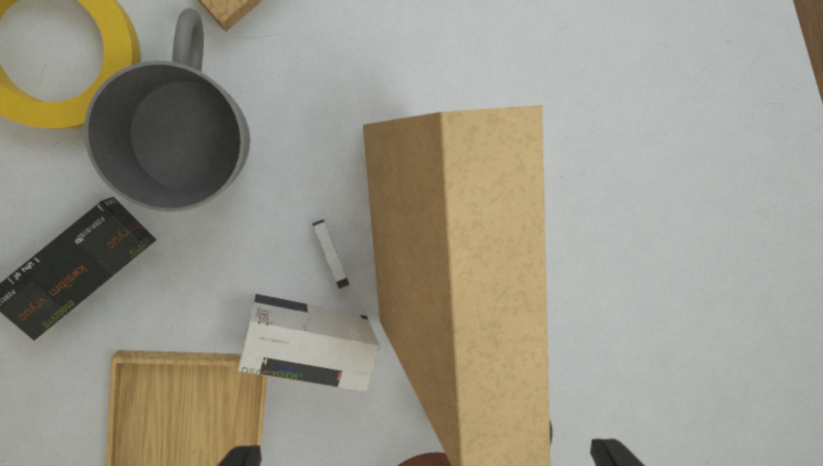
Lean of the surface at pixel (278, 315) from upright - 0 deg
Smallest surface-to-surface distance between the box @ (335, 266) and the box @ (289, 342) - 2.3 cm
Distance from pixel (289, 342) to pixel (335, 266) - 7.7 cm
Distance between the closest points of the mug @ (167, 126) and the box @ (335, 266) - 6.7 cm
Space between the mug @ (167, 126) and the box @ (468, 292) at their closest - 8.8 cm
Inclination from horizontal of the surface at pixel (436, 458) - 90 deg
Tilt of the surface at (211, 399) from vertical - 90 deg
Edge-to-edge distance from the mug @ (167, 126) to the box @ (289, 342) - 8.8 cm
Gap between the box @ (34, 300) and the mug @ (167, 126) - 2.8 cm
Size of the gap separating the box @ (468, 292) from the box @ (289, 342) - 1.1 cm
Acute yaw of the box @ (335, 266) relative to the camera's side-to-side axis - 70 deg
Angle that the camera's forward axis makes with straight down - 16 deg
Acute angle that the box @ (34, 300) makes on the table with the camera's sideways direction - 39 deg
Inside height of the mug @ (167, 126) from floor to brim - 8.3 cm
